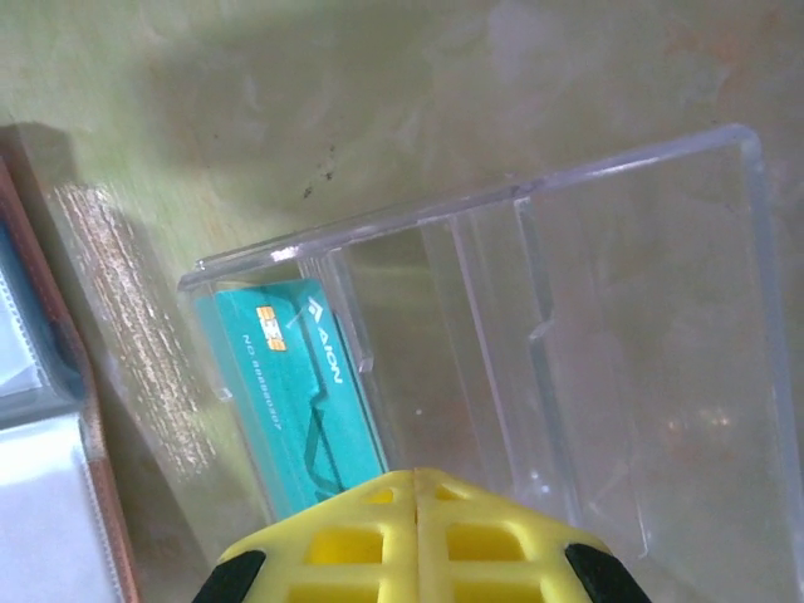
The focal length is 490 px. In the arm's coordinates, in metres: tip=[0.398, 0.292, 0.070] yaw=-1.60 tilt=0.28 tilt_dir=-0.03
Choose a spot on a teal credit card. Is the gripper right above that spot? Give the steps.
Teal credit card: at (274, 333)
Going straight down, the gripper lands at: (413, 396)
Offset right in the image ≈ -0.031 m
Offset up in the image ≈ 0.027 m
Image right, in the arm's axes = (cos(yaw), sin(yaw)) = (cos(-1.60), sin(-1.60)) = (-0.029, -1.000)
Image up, in the arm's axes = (-sin(yaw), cos(yaw)) = (1.000, -0.029)
Move = offset right × image right + offset up × image up = -0.031 × (-0.029, -1.000) + 0.027 × (1.000, -0.029) = (0.028, 0.030) m
New position = tip + move = (0.398, 0.292) + (0.028, 0.030) = (0.426, 0.322) m
Distance to move = √(0.028² + 0.030²) = 0.041 m
Lined up (within 0.02 m)? 0.041 ≥ 0.02, so no
